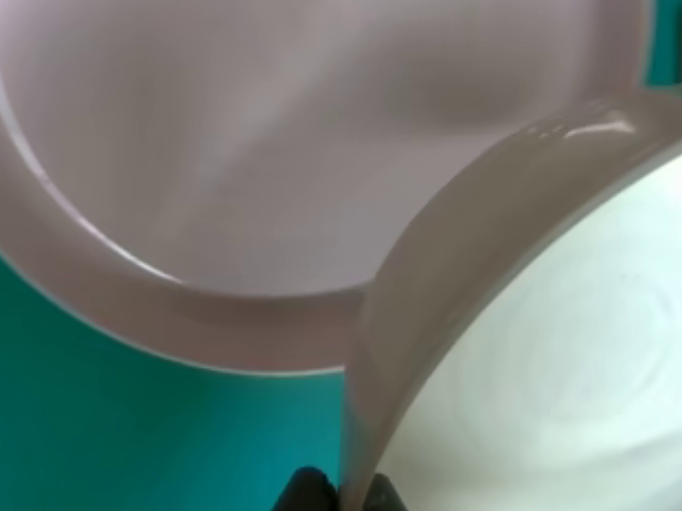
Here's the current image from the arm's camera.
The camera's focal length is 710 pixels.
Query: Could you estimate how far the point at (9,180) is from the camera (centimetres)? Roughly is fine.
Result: 20 centimetres
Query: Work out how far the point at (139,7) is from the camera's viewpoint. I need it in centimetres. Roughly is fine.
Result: 19 centimetres
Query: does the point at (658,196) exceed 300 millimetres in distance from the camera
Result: no
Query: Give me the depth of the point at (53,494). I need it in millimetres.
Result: 256 millimetres
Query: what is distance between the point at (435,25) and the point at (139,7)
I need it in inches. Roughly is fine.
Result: 3 inches
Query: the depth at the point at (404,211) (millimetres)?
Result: 212 millimetres
